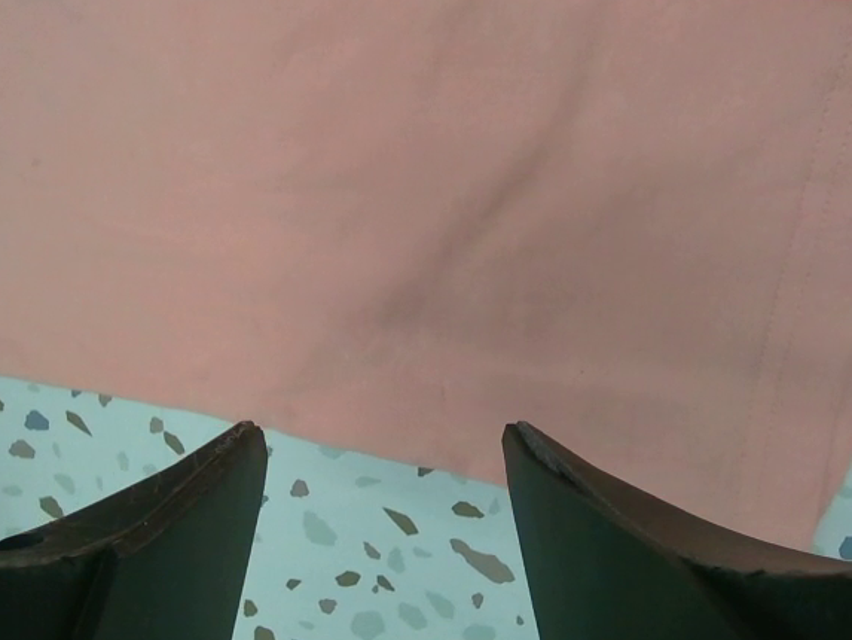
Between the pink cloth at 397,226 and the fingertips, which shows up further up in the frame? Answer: the pink cloth at 397,226
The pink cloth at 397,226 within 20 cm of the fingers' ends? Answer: yes
